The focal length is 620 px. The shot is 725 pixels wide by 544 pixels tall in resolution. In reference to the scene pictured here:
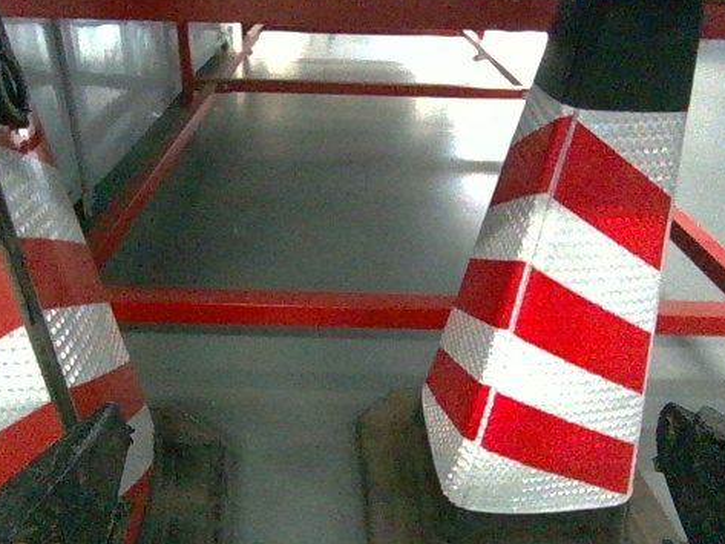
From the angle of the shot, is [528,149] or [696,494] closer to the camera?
[696,494]

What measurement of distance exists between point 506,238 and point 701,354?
68.4cm

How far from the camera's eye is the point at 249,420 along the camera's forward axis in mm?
861

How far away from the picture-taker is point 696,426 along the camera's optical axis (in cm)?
10.3

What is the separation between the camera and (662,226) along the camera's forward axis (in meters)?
0.524

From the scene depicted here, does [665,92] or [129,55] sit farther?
[129,55]

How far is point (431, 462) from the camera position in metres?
0.730

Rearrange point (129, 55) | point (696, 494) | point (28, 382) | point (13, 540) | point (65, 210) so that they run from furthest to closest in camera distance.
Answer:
point (129, 55)
point (65, 210)
point (28, 382)
point (696, 494)
point (13, 540)

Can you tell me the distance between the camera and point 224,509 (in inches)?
26.73

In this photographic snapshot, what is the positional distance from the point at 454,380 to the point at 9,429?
42.0 centimetres

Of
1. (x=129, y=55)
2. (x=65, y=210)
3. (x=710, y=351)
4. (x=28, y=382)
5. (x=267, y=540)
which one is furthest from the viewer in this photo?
(x=129, y=55)

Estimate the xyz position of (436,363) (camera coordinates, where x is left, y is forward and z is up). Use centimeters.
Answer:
(-8.6, 73.4, -10.9)

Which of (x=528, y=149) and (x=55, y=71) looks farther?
(x=55, y=71)

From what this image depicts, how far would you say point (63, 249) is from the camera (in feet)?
1.604

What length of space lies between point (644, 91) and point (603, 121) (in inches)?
1.46

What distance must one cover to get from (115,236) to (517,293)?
0.779m

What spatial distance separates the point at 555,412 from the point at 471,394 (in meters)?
0.080

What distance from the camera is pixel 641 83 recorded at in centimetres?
48.1

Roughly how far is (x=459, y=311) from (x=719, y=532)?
1.871 feet

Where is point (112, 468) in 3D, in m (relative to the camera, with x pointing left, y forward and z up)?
(0.051, 0.124, -0.040)

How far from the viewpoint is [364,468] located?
77.3cm

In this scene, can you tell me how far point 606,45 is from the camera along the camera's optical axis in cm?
47.0

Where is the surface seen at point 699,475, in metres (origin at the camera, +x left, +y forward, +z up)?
(-0.055, 0.102, -0.033)
